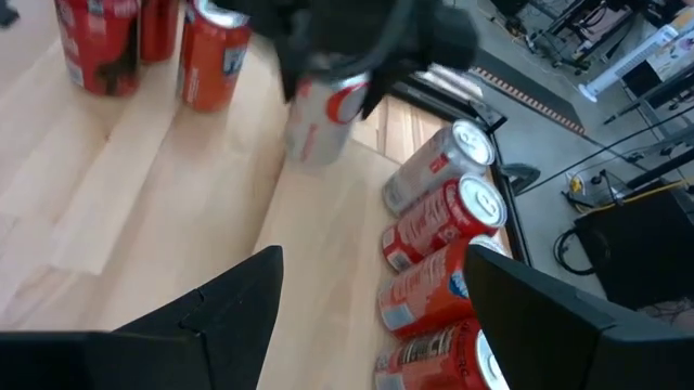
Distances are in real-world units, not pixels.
pixel (564, 165) ↔ pixel (146, 76) distance	308 centimetres
estimated depth of pixel (114, 315)	28 centimetres
depth reading for pixel (402, 152)	56 centimetres
pixel (549, 210) to pixel (402, 152) dist	215 centimetres
pixel (146, 76) range from camera	41 centimetres
spatial distance pixel (117, 36) to pixel (525, 55)	422 centimetres
